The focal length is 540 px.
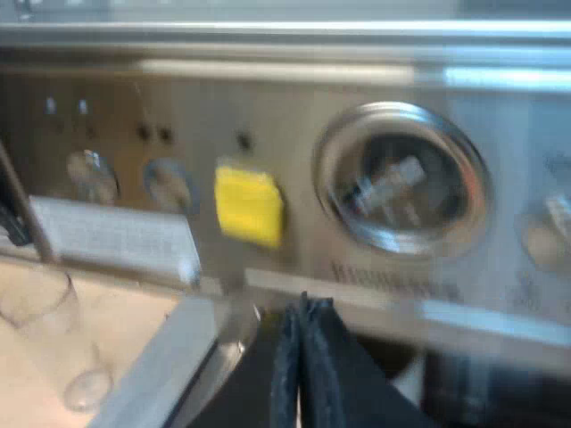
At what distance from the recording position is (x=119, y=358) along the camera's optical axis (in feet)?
1.58

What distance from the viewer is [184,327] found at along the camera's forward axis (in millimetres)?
442

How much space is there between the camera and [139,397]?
39.2 cm

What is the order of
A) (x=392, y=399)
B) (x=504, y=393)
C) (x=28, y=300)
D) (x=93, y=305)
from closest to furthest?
(x=392, y=399) → (x=504, y=393) → (x=28, y=300) → (x=93, y=305)

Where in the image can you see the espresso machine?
(294, 98)

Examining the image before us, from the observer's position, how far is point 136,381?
1.325 feet

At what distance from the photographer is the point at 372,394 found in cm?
8.0

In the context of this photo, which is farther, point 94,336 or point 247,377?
point 94,336

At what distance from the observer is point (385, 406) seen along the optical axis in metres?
0.08

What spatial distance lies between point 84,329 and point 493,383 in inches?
12.05

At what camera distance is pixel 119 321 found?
522 millimetres

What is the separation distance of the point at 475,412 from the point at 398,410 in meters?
0.30

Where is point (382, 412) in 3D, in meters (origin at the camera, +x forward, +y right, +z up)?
(0.074, 0.012, -0.026)

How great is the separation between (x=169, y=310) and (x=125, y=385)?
0.13m

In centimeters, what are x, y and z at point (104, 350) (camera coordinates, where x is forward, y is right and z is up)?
(49.1, -16.9, -11.4)

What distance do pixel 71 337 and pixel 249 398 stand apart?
371mm

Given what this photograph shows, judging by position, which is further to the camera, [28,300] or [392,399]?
[28,300]

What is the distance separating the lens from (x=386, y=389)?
0.08 metres
